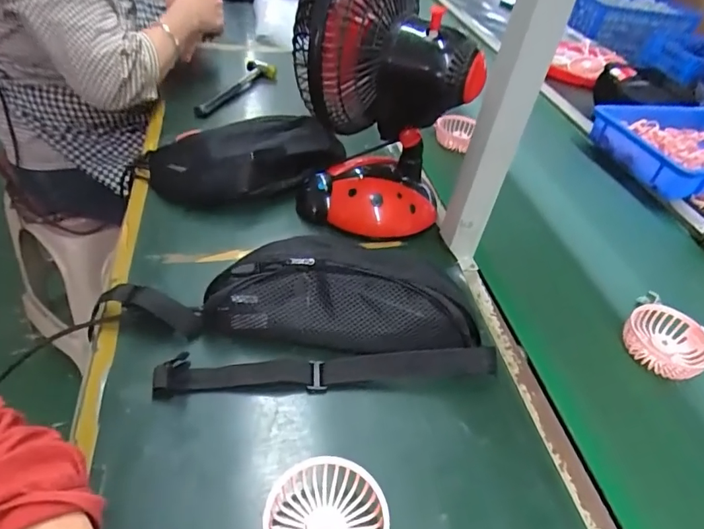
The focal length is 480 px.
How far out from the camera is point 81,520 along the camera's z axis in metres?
0.290

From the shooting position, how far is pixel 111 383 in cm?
44.1

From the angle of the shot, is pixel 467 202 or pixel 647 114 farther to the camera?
pixel 647 114

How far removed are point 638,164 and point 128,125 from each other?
89.5cm

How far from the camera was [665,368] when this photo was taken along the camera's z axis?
51.9cm

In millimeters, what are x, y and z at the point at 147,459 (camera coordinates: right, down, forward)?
(-166, 159, 392)

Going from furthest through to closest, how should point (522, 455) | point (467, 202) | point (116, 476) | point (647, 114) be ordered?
1. point (647, 114)
2. point (467, 202)
3. point (522, 455)
4. point (116, 476)

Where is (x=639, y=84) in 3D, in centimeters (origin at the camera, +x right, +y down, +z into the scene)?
(61.5, -38.3, 103.0)

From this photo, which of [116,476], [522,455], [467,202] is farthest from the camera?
[467,202]

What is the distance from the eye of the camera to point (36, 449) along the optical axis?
0.307m

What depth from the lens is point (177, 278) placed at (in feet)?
1.888

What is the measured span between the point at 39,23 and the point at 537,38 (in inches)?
27.36

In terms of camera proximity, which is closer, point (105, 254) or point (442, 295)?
point (442, 295)

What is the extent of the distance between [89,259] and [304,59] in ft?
2.453

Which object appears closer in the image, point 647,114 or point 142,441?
point 142,441

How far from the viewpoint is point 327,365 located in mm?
466

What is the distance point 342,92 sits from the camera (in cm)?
51.8

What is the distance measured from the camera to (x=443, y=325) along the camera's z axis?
0.472 meters

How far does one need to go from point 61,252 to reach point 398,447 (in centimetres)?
90.2

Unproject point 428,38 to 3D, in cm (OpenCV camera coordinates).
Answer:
(8.0, -23.5, 50.1)

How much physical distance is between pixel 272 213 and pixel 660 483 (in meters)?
0.558

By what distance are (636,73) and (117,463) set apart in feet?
3.840

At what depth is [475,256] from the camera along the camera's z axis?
2.010 feet
